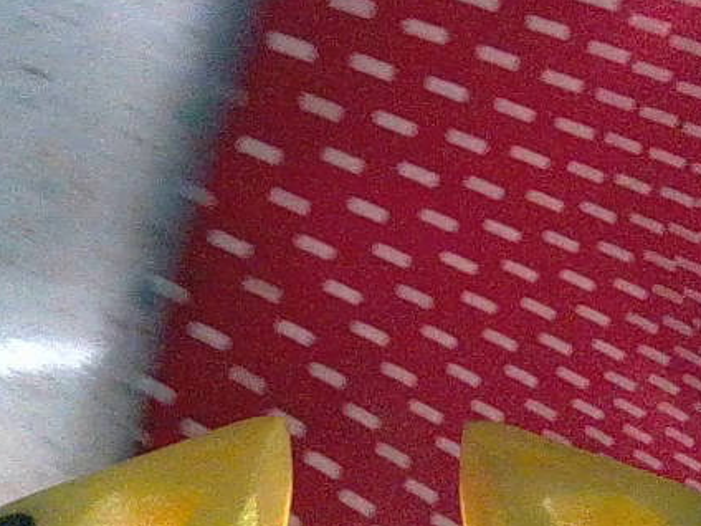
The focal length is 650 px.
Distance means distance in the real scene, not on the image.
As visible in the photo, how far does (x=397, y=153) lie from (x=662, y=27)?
65mm

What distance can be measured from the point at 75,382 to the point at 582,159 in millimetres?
113

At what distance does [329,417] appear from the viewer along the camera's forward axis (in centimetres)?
14.7

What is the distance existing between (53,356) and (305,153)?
0.185 ft

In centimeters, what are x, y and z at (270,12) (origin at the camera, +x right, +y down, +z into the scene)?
(-1.3, -4.1, 10.3)

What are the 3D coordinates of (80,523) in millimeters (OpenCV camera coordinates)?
(-26, 25, 65)

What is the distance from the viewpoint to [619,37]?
0.131 meters

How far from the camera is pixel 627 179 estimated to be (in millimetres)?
147

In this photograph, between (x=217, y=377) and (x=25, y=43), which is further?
(x=217, y=377)

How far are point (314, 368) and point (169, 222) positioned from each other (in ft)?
0.154

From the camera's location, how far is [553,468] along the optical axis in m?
0.074

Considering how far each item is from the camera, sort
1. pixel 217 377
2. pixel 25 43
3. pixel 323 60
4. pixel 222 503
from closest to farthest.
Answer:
pixel 222 503, pixel 25 43, pixel 323 60, pixel 217 377

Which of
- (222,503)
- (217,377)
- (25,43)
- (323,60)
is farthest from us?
(217,377)

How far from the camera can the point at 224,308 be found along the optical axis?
124 millimetres

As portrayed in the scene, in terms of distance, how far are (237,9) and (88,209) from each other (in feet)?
0.132

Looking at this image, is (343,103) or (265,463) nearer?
(265,463)

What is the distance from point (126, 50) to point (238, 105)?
2.0cm

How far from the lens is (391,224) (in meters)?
0.132

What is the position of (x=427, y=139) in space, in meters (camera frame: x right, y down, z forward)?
(0.015, -0.025, 0.126)

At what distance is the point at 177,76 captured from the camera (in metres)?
0.102

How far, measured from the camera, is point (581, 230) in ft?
0.488

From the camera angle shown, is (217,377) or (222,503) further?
(217,377)

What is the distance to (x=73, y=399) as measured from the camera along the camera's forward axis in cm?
11.9
